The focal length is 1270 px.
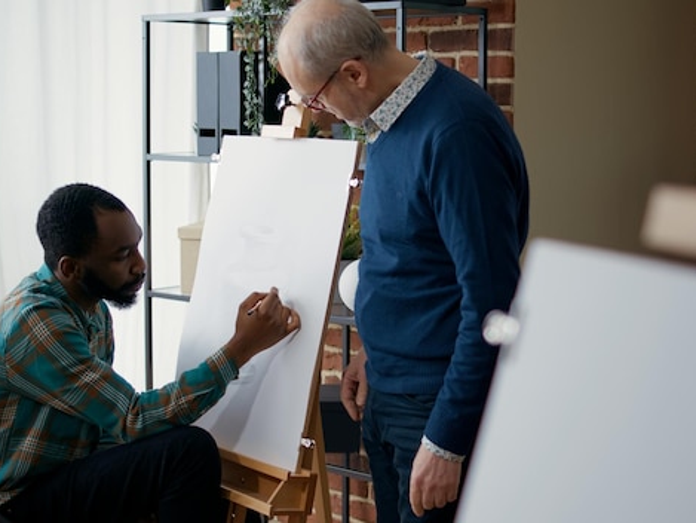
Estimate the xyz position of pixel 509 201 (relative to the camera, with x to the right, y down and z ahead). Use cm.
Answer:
(24, -9, 189)

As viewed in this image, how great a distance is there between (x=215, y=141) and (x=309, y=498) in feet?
4.10

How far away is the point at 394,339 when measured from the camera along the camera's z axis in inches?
81.1

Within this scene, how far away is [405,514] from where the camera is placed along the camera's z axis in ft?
6.88

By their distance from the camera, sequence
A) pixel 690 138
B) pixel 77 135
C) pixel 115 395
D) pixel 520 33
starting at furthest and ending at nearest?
pixel 77 135
pixel 690 138
pixel 520 33
pixel 115 395

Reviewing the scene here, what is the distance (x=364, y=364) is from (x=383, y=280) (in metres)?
0.34

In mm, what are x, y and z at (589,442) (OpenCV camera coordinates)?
(175, 131, 922)

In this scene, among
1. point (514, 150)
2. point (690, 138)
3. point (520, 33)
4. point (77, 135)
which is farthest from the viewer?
point (77, 135)

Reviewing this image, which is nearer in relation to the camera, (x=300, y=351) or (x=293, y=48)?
(x=293, y=48)

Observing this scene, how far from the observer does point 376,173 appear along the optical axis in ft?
6.70

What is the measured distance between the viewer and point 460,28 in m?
3.17

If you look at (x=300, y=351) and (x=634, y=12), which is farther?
(x=634, y=12)

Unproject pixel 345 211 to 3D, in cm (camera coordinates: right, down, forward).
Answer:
(-1, -10, 248)

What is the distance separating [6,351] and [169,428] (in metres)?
0.35

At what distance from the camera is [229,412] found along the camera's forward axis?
265cm

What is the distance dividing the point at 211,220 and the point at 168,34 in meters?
2.10

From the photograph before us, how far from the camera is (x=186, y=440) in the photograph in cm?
248

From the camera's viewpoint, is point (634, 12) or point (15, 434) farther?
point (634, 12)

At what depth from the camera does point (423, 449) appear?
6.29 ft

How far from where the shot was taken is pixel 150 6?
4.64m

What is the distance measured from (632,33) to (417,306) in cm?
185

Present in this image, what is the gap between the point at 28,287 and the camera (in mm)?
2507

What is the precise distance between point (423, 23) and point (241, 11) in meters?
0.47
